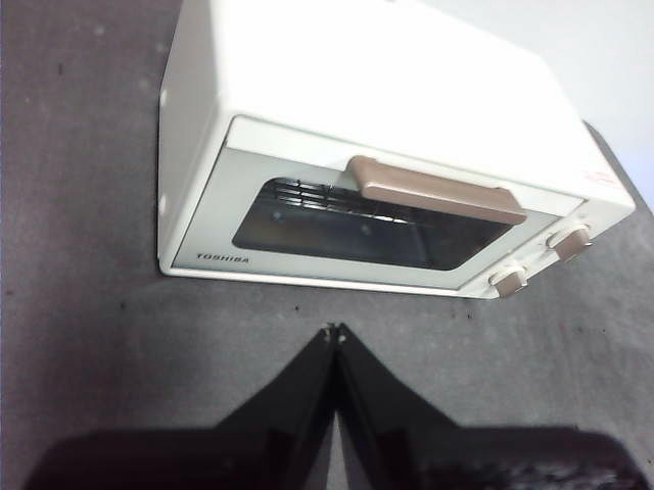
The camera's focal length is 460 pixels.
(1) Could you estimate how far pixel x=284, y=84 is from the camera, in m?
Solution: Approximately 0.247 metres.
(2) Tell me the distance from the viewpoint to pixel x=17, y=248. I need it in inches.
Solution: I'd estimate 13.2 inches.
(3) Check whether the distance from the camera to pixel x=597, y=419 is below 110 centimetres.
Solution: Yes
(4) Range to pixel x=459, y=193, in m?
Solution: It's about 0.294 metres away.
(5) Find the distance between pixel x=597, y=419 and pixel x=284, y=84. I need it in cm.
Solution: It comes to 51.5 centimetres.
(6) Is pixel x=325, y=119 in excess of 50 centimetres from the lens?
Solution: No
